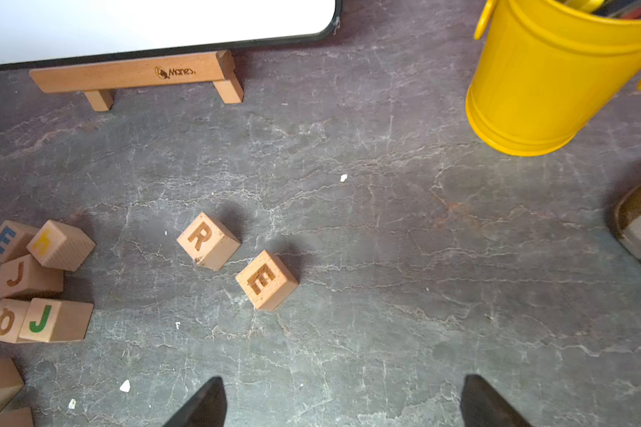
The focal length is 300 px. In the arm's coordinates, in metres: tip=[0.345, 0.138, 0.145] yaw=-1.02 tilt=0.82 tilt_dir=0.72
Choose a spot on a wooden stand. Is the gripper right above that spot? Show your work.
Wooden stand: at (94, 78)
Where the gripper would land: (373, 366)
Error right in the image ≈ -0.241 m
Error up in the image ≈ 0.224 m
Image right, in the arm's axes = (cos(yaw), sin(yaw)) = (cos(-1.02), sin(-1.02)) = (0.523, -0.852)
Image up, in the arm's axes = (-sin(yaw), cos(yaw)) = (0.852, 0.523)
Move = error right × image right + error up × image up = -0.241 × (0.523, -0.852) + 0.224 × (0.852, 0.523) = (0.065, 0.322) m
New position = tip + move = (0.345, 0.138) + (0.065, 0.322) = (0.410, 0.460) m
Length of the move = √(0.065² + 0.322²) = 0.328 m
Lined up (within 0.02 m)? 0.328 ≥ 0.02, so no
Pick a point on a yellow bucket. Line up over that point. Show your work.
Yellow bucket: at (561, 56)
Where the gripper would land: (373, 366)
Error right in the image ≈ 0.113 m
Error up in the image ≈ 0.151 m
Image right, in the arm's axes = (cos(yaw), sin(yaw)) = (cos(-1.02), sin(-1.02)) = (0.523, -0.852)
Image up, in the arm's axes = (-sin(yaw), cos(yaw)) = (0.852, 0.523)
Move = error right × image right + error up × image up = 0.113 × (0.523, -0.852) + 0.151 × (0.852, 0.523) = (0.188, -0.017) m
New position = tip + move = (0.345, 0.138) + (0.188, -0.017) = (0.533, 0.121) m
Length of the move = √(0.188² + (-0.017)²) = 0.189 m
Already lined up (within 0.02 m)? 0.189 ≥ 0.02, so no
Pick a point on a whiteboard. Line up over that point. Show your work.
Whiteboard: at (0, 18)
Where the gripper would land: (373, 366)
Error right in the image ≈ -0.315 m
Error up in the image ≈ 0.265 m
Image right, in the arm's axes = (cos(yaw), sin(yaw)) = (cos(-1.02), sin(-1.02)) = (0.523, -0.852)
Image up, in the arm's axes = (-sin(yaw), cos(yaw)) = (0.852, 0.523)
Move = error right × image right + error up × image up = -0.315 × (0.523, -0.852) + 0.265 × (0.852, 0.523) = (0.061, 0.407) m
New position = tip + move = (0.345, 0.138) + (0.061, 0.407) = (0.406, 0.545) m
Length of the move = √(0.061² + 0.407²) = 0.412 m
Already lined up (within 0.02 m)? 0.412 ≥ 0.02, so no
